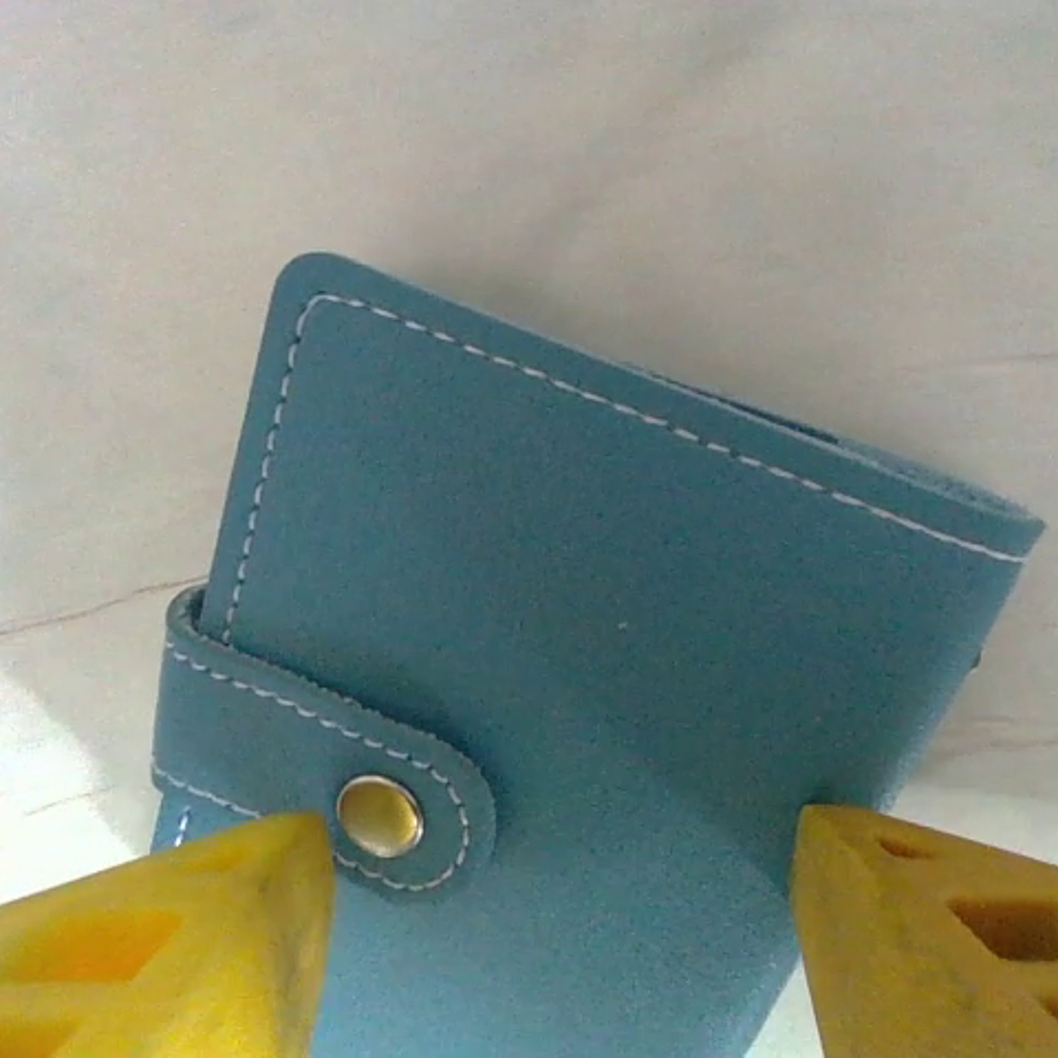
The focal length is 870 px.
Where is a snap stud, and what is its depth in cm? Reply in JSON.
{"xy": [380, 814], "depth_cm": 9.4}
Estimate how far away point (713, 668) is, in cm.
8.5
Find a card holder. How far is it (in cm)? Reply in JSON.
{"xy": [600, 596], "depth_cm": 8.6}
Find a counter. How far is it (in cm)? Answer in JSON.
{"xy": [512, 177], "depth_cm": 9.1}
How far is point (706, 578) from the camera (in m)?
0.083
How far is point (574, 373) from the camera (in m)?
0.082
